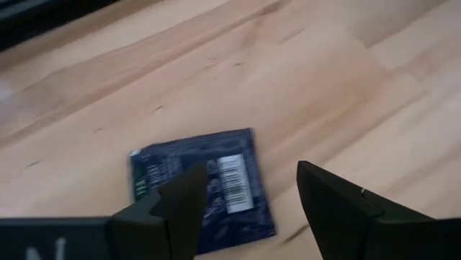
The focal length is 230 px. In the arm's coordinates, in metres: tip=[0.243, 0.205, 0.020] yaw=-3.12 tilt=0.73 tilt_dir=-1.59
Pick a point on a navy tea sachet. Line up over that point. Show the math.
Navy tea sachet: pixel (215, 195)
Spot straight below the gripper: (249, 181)
Error right in the picture: about -0.019 m
Error up in the picture: about -0.008 m
Picture right, in the arm's axes = (cos(yaw), sin(yaw)) = (cos(-3.12), sin(-3.12)) = (-1.000, -0.022)
Picture up, in the arm's axes = (-sin(yaw), cos(yaw)) = (0.022, -1.000)
Move = error right * picture right + error up * picture up = -0.019 * (-1.000, -0.022) + (-0.008) * (0.022, -1.000) = (0.019, 0.008) m
Goal = tip + move = (0.243, 0.205) + (0.019, 0.008) = (0.262, 0.213) m
Distance to move = sqrt(0.019^2 + 0.008^2) = 0.021 m
Lined up to begin with (within 0.02 m)? 0.021 >= 0.02, so no
